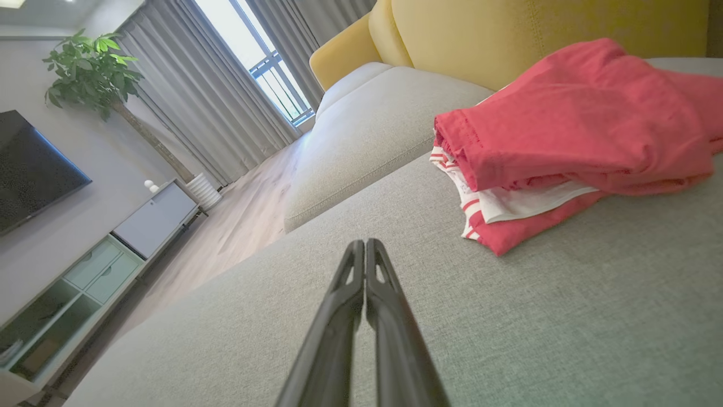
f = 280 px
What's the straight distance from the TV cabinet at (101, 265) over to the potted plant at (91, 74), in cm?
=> 187.4 centimetres
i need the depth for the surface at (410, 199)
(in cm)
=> 30.9 centimetres
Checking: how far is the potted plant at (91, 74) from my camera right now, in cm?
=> 238.9 centimetres
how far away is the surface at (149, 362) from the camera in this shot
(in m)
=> 0.354 metres
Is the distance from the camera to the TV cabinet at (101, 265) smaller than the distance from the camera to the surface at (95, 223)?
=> Yep
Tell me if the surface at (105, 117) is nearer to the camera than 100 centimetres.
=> Nope
